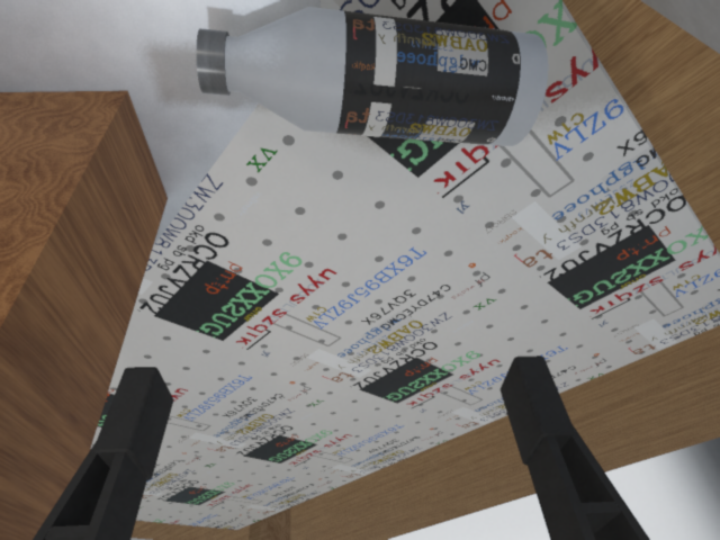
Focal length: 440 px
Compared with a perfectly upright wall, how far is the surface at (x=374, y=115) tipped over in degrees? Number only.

79

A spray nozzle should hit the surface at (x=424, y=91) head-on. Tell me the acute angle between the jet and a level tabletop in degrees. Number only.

73

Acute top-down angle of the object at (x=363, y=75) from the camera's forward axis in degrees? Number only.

78

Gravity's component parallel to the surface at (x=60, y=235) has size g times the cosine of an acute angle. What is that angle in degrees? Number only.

0

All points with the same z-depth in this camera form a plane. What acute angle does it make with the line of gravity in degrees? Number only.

41

